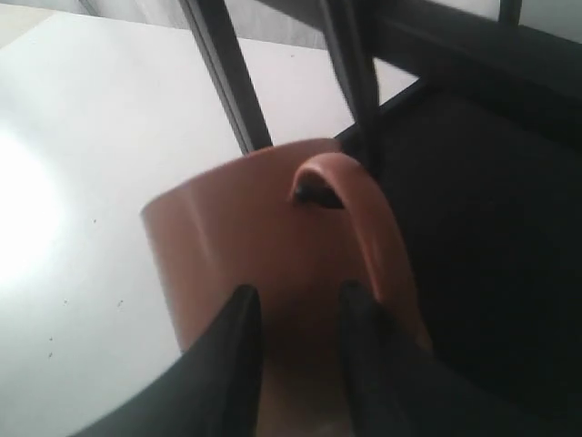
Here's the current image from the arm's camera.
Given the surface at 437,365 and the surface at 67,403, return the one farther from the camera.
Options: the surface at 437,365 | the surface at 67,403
the surface at 67,403
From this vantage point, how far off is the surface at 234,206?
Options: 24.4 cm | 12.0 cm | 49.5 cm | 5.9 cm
12.0 cm
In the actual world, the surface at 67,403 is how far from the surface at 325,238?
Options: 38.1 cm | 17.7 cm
38.1 cm
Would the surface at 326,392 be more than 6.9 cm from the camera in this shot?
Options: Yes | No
Yes
